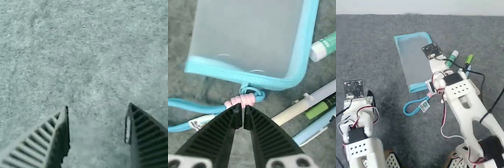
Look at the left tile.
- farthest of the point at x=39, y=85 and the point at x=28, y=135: the point at x=39, y=85
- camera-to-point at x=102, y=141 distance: 18.5 cm
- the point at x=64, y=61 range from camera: 22.0 cm
